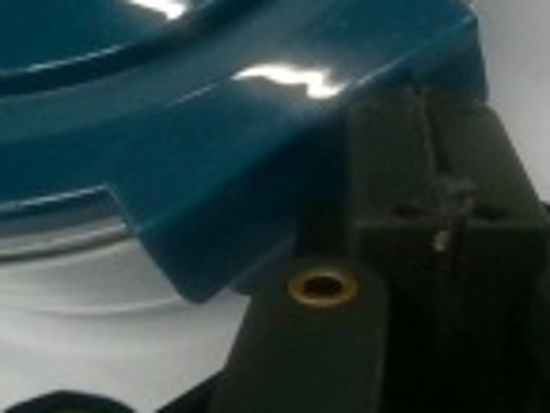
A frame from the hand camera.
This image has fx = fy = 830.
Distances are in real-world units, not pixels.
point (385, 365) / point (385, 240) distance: 1.4 centimeters
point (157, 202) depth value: 8.3 centimeters
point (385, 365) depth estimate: 6.4 centimeters
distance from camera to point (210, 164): 8.5 centimeters
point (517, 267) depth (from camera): 7.4 centimeters
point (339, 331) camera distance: 6.8 centimeters
